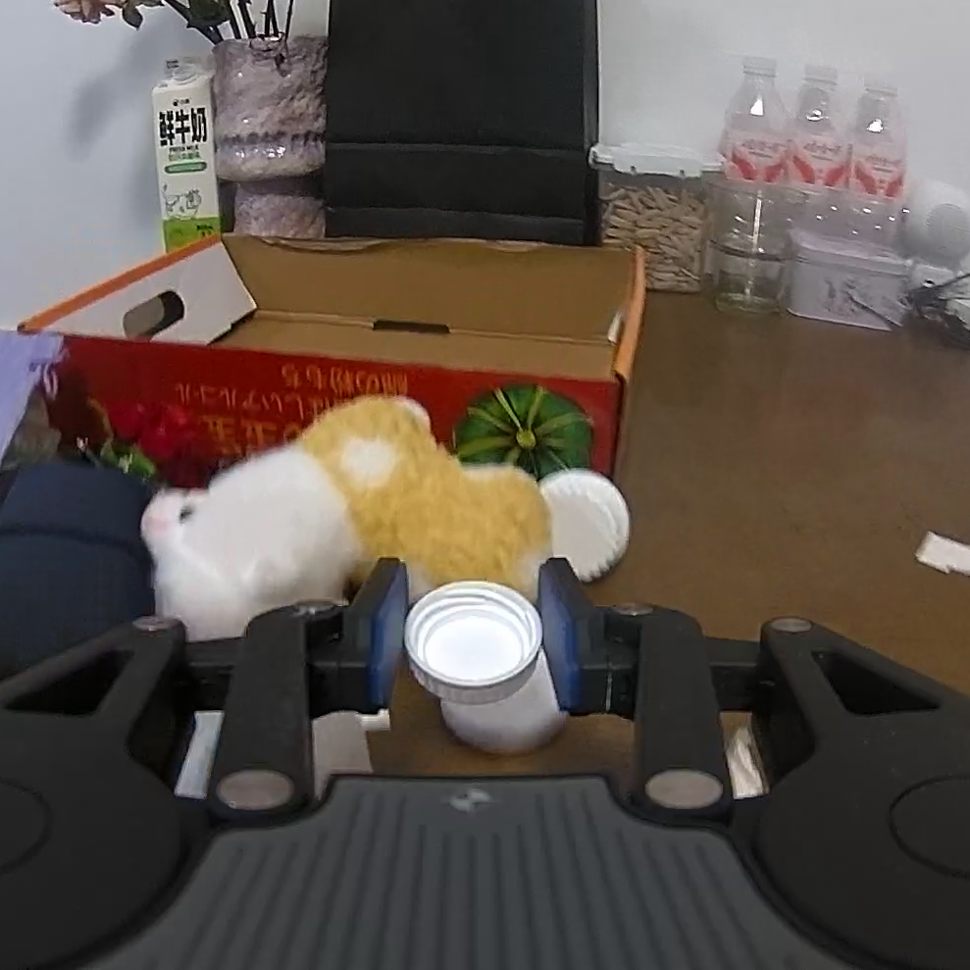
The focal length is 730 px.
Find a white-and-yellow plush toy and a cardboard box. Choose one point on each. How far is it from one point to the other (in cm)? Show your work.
White-and-yellow plush toy: at (300, 520), depth ≈ 22.1 cm
Cardboard box: at (512, 343), depth ≈ 52.0 cm
Offset across the image ≈ 11.3 cm
Depth offset = 52.0 - 22.1 = 29.9 cm
Total distance = √(offset across the image² + depth offset²) = √(11.3² + 29.9²) = 32.0 cm
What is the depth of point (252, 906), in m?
0.041
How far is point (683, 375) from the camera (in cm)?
47.5
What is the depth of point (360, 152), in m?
0.670
